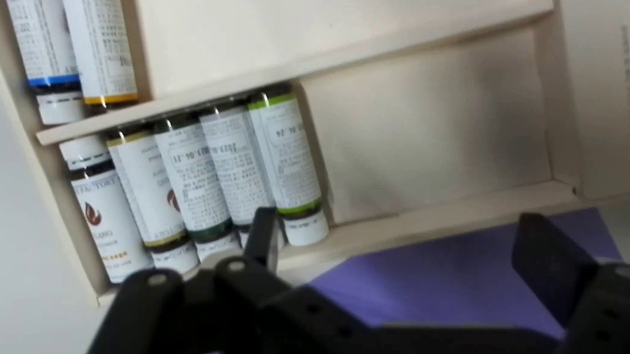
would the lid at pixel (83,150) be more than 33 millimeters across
nope

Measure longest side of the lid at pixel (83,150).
about 21 millimeters

